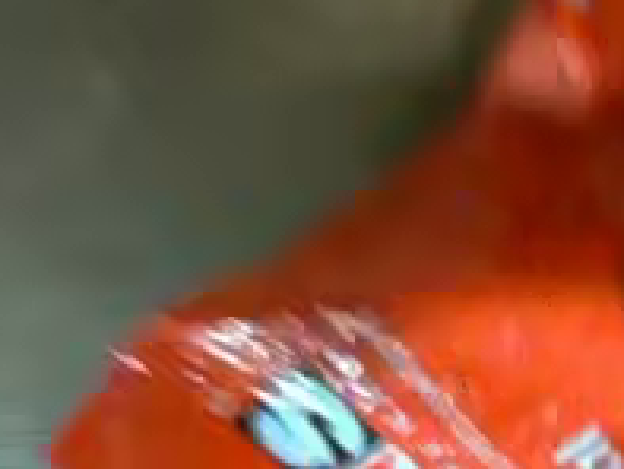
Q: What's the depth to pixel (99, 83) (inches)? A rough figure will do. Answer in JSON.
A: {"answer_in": 7}
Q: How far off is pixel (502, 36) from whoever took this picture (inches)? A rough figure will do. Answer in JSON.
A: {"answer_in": 6}
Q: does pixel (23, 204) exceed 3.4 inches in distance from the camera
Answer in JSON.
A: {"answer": true}
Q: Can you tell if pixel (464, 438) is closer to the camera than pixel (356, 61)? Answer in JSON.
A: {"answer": true}
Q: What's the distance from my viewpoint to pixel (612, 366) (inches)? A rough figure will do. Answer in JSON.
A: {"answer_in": 5}
